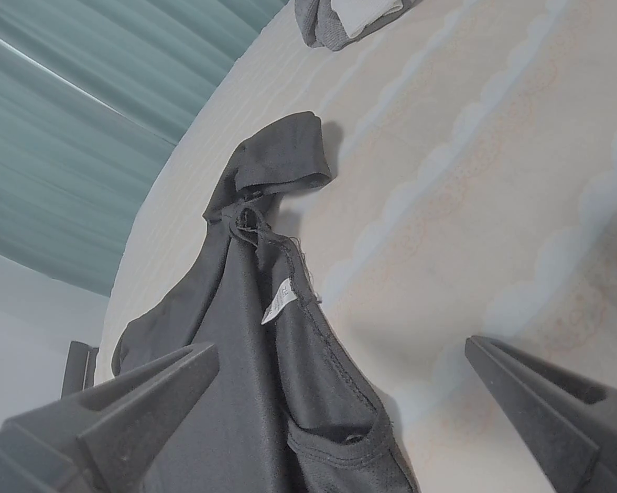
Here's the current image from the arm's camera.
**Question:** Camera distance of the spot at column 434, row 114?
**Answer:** approximately 13.6 cm

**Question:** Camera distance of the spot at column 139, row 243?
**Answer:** approximately 80.9 cm

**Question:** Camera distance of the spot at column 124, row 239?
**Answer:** approximately 183.5 cm

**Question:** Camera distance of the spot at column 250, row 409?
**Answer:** approximately 15.5 cm

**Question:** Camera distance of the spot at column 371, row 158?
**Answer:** approximately 16.4 cm

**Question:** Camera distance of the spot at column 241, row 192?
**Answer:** approximately 20.3 cm

